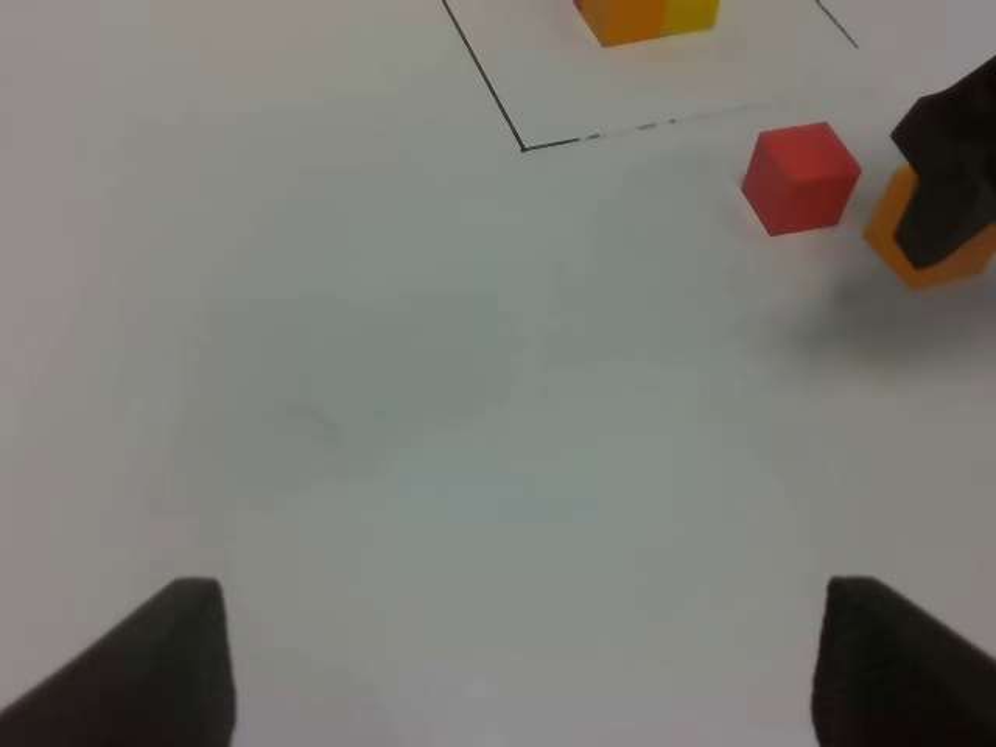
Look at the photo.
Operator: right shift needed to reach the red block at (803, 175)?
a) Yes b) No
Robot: a
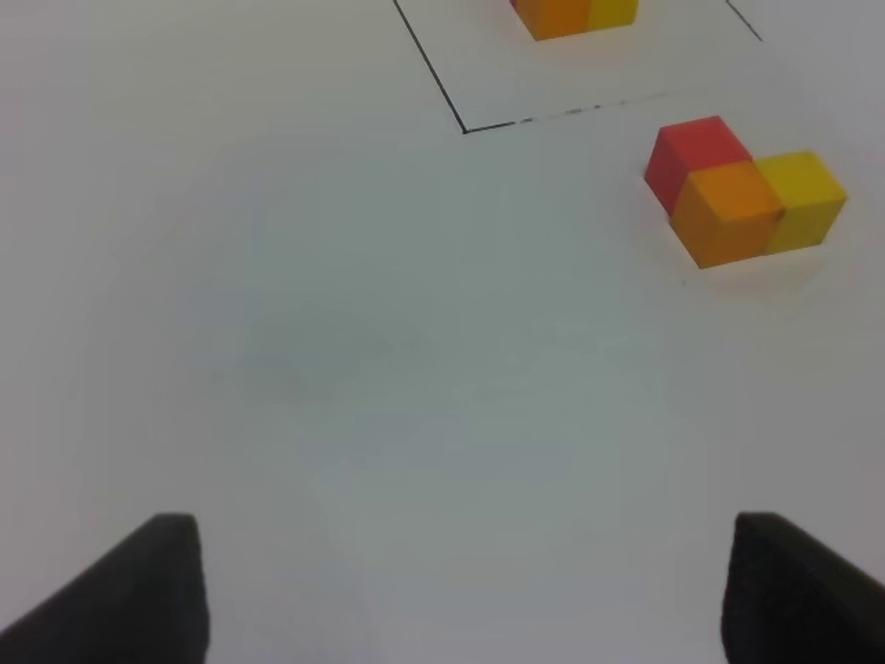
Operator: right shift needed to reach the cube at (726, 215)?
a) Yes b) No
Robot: a
